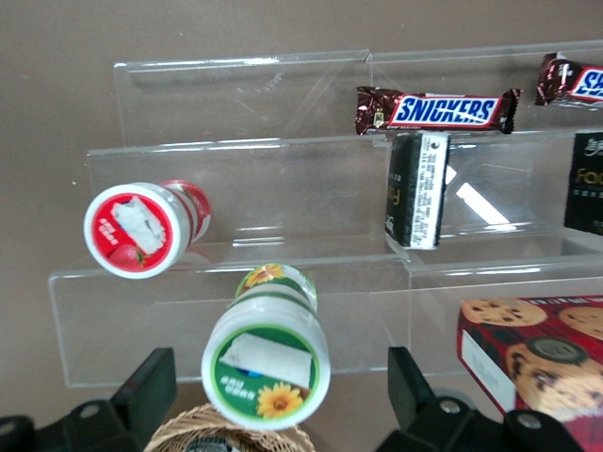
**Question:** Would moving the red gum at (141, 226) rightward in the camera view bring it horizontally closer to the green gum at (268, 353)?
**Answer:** yes

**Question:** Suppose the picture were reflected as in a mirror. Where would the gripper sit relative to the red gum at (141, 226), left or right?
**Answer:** left

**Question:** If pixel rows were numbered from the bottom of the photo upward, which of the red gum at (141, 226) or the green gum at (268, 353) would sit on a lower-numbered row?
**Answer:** the green gum

